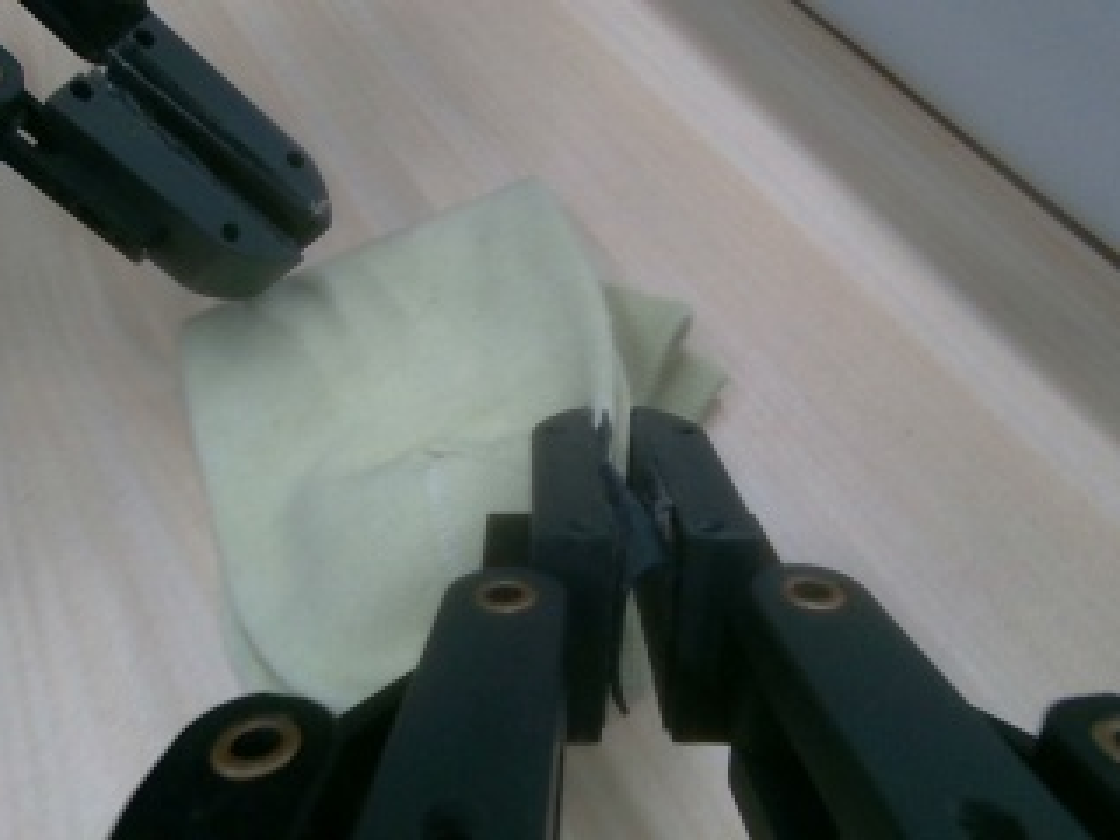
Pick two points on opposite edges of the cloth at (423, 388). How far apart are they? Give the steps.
Real span ~ 9.4 cm
Opposite edges: (225, 560), (588, 246)
Span in the image = sqrt((588 - 225)**2 + (560 - 246)**2) = 480 px
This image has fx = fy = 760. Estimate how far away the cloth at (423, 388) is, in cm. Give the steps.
Depth = focal length * real span / span in the image = 760 * 9.4 / 480 = 14.9 cm
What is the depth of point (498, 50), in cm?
20.8
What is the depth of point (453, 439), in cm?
14.7
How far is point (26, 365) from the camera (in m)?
0.17
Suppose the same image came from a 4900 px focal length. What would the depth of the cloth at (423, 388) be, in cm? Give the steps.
Depth = focal length * real span / span in the image = 4900 * 9.4 / 480 = 96.0 cm
